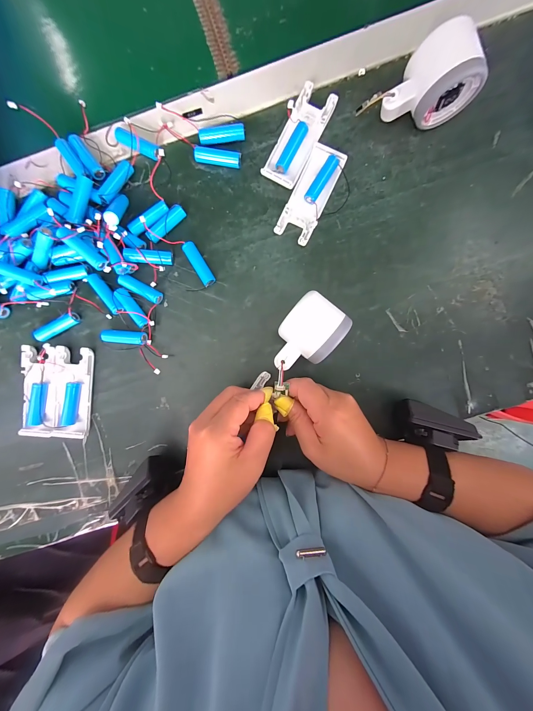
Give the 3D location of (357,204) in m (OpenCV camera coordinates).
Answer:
(0.103, -0.173, 0.283)

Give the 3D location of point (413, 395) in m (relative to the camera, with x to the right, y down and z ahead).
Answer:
(0.167, 0.045, 0.281)

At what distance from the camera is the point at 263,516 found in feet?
0.768

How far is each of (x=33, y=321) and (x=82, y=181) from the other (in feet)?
0.556

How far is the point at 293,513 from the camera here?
0.223m

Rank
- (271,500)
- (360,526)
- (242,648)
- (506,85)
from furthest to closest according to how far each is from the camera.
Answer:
1. (506,85)
2. (271,500)
3. (360,526)
4. (242,648)

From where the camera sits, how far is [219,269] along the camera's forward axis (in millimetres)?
290

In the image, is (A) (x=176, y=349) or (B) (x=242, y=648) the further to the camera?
(A) (x=176, y=349)

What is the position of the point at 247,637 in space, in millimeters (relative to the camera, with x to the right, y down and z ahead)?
(-13, 186, 164)

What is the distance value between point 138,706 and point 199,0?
641 mm

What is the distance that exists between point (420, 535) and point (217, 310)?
0.281m

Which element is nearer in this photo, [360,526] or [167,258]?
[360,526]

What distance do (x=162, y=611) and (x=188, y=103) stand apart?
0.488 m

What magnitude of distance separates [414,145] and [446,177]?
5.1 centimetres

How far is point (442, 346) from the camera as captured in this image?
283 mm

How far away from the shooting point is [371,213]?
283 mm

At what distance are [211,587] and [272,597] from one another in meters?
0.050

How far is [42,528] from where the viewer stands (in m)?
0.303

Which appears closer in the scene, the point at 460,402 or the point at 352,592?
the point at 352,592

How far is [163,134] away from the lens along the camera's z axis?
281 mm

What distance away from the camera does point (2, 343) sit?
299 millimetres

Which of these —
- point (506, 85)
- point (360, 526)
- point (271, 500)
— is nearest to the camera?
point (360, 526)

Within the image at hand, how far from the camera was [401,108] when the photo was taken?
258 millimetres
